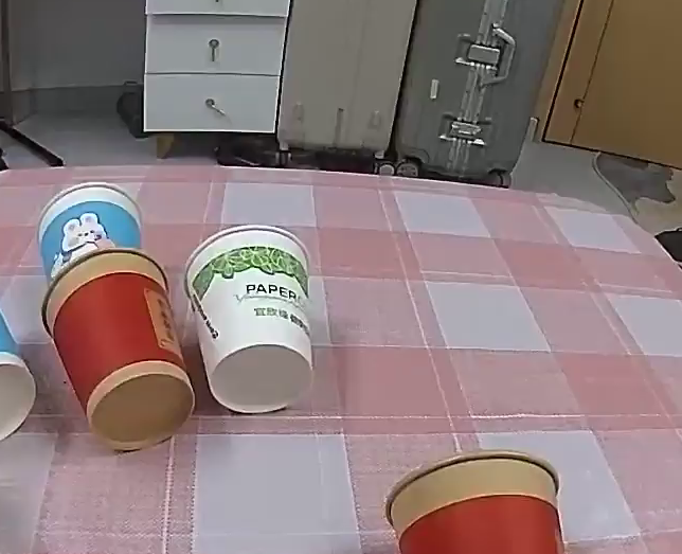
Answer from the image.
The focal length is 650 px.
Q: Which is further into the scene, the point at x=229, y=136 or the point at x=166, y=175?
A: point at x=229, y=136
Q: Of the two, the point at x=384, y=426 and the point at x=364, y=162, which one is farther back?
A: point at x=364, y=162
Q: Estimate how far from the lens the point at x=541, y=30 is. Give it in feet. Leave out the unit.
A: 6.1
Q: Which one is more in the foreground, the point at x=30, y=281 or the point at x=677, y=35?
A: point at x=30, y=281
